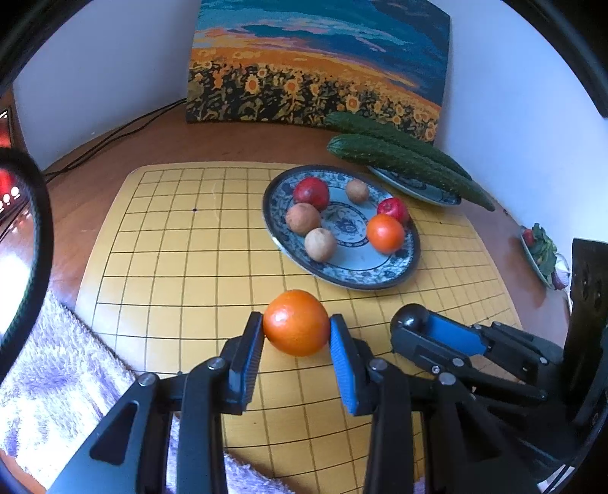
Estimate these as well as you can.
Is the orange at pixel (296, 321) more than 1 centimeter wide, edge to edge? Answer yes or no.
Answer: yes
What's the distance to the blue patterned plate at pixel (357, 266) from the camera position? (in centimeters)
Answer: 18 centimeters
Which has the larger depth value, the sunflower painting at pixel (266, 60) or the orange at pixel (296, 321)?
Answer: the sunflower painting
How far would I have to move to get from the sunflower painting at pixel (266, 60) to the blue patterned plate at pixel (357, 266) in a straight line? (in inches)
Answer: 13 inches
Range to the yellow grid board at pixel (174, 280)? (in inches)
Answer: 6 inches
